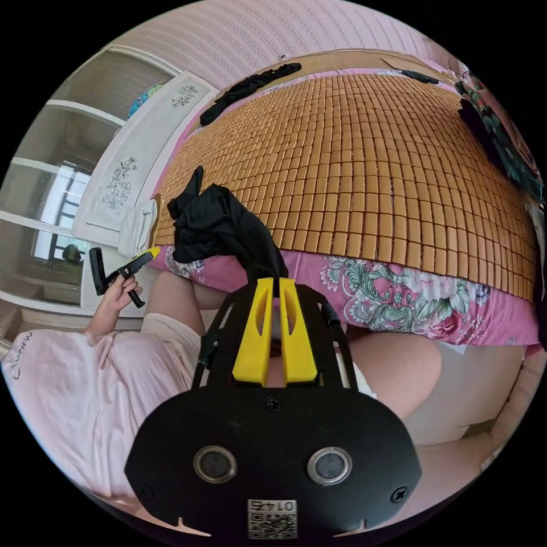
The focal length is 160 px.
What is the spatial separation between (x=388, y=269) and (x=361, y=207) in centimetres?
11.1

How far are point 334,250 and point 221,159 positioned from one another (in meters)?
0.530

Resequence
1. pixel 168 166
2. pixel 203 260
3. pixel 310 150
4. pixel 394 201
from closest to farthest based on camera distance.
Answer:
1. pixel 394 201
2. pixel 310 150
3. pixel 203 260
4. pixel 168 166

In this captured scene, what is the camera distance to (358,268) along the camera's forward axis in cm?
22.7

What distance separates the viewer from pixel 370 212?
0.218 metres

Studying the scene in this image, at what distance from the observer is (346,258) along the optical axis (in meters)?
0.238

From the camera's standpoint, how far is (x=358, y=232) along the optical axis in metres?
0.226

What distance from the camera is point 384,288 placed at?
8.04 inches

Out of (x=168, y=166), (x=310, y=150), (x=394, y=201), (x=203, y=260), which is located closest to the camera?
(x=394, y=201)

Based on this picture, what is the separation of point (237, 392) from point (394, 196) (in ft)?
1.036

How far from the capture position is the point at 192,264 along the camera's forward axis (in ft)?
1.469

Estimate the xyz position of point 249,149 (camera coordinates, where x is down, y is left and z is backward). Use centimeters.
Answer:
(-40.6, 7.1, -40.5)

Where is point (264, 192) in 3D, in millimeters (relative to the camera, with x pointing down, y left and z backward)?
(-201, 18, -341)

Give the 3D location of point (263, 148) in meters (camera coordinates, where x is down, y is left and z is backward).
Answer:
(-0.376, 0.024, -0.373)

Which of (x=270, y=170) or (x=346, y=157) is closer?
(x=346, y=157)

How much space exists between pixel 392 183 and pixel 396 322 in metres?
0.234

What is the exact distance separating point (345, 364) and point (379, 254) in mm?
208

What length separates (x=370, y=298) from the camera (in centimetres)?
21.7

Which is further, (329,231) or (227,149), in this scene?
(227,149)

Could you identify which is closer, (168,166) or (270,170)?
(270,170)

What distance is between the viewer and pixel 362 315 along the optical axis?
0.228 m

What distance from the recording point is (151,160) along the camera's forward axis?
0.799 meters

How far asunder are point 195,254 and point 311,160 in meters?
0.372
